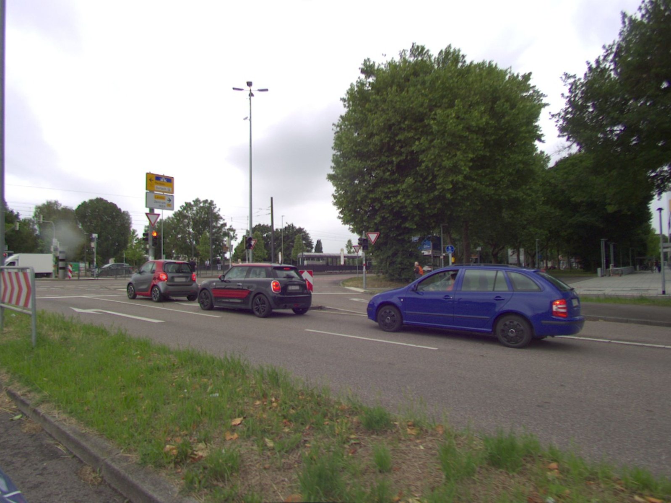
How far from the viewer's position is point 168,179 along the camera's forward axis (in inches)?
901

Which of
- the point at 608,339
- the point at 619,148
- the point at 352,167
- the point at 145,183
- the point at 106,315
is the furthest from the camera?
the point at 352,167

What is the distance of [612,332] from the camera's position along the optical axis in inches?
370

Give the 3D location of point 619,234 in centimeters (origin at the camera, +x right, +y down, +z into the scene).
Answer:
(4046, -238, 6255)

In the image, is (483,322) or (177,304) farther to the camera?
(177,304)

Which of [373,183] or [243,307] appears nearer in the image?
[243,307]

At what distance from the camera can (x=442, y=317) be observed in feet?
26.9

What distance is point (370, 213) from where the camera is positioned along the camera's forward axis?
32.3 meters

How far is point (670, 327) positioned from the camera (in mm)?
10587

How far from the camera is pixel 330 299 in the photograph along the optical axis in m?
18.1

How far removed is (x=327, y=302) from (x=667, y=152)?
11881 mm

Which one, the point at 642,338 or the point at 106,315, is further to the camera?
the point at 106,315

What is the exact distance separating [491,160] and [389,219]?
7964mm

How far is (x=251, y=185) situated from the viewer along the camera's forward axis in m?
30.7

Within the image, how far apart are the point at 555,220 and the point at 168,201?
5833cm

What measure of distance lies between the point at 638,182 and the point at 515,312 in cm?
1107

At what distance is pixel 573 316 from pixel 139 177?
20829 mm

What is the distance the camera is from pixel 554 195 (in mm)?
62914

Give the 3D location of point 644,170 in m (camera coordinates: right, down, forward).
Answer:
(10.83, -2.78, 15.43)

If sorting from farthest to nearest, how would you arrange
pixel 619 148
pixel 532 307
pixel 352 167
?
1. pixel 352 167
2. pixel 619 148
3. pixel 532 307

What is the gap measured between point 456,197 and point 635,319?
1685 centimetres

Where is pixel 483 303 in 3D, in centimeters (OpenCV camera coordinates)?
(267, 91, 777)

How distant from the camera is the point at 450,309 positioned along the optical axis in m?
8.13
